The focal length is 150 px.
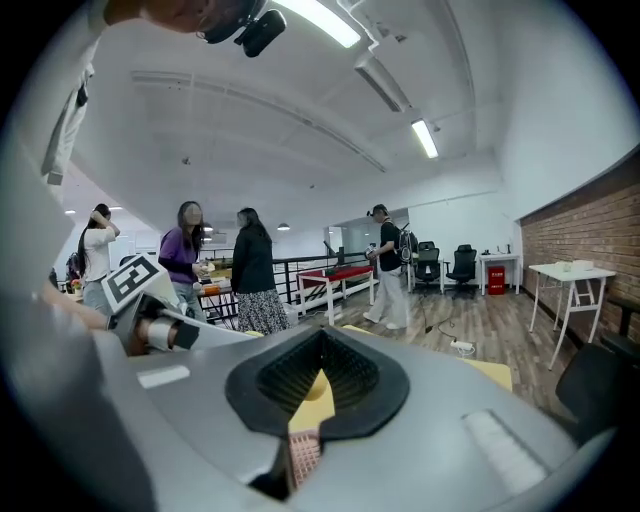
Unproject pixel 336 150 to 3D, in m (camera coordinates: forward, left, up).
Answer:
(3.325, -0.320, 2.567)

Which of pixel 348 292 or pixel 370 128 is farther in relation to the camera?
pixel 348 292

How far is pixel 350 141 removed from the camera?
2.910 m

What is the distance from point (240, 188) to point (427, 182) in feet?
19.397

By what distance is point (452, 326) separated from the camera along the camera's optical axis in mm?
1493

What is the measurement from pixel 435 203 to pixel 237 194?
21.375 ft

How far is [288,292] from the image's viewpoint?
102.56 inches

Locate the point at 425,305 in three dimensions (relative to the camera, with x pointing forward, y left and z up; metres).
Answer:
(2.372, -1.862, -0.954)

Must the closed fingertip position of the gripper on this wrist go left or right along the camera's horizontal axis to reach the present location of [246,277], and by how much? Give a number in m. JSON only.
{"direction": "left", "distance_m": 0.618}

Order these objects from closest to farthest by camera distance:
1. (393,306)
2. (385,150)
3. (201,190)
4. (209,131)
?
(393,306)
(209,131)
(385,150)
(201,190)

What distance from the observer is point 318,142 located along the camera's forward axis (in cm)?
300.8

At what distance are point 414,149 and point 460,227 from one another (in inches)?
86.30

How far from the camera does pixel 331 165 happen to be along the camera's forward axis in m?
4.001

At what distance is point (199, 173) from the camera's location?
10.899ft

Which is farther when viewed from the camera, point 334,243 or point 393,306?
point 334,243

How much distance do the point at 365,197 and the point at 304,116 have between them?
3207 millimetres

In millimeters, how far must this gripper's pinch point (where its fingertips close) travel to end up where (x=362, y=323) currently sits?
2292

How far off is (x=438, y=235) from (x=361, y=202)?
2.598 meters

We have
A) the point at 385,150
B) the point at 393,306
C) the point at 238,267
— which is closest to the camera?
the point at 238,267

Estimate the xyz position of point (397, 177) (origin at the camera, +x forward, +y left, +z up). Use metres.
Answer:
(3.903, -2.171, 2.235)

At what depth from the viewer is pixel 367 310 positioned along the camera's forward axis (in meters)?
2.568

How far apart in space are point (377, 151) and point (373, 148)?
0.174 meters

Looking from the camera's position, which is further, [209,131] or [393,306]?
[209,131]

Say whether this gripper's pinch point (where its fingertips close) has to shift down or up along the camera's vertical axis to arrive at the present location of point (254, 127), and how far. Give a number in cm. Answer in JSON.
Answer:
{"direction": "up", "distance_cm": 255.8}

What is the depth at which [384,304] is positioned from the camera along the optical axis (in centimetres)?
202.5

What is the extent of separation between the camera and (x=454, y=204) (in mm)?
2890

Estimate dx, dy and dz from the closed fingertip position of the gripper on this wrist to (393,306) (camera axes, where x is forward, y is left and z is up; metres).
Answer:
(1.701, -0.920, -0.642)
